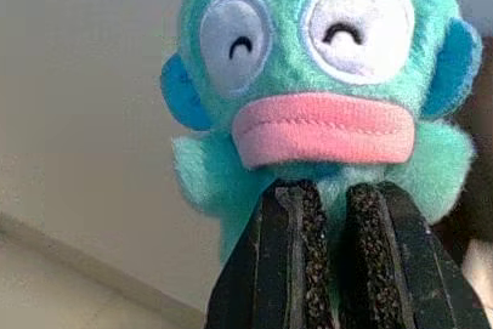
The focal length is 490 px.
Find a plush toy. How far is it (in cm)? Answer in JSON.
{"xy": [322, 63], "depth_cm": 9.7}
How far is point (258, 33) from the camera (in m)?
0.100
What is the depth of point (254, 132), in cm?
9.9
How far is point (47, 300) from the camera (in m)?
0.907
